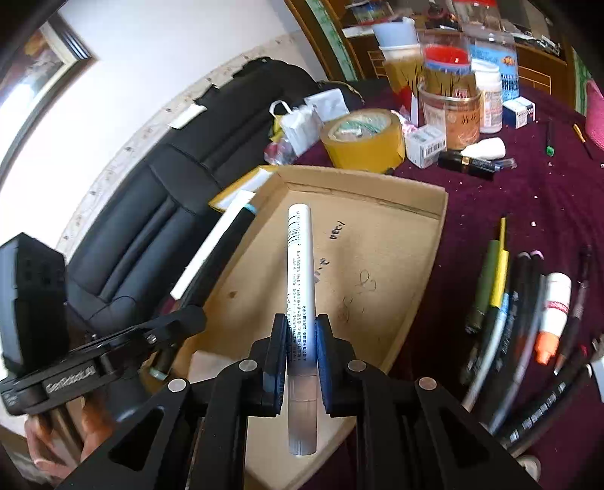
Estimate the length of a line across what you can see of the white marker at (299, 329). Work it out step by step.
Real size ≈ 1.2 cm
Edges: (289, 329), (314, 329)
Size in the image = 314 - 289 = 25 px
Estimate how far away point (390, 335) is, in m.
0.157
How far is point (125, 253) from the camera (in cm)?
84.0
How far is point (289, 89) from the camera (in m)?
1.024
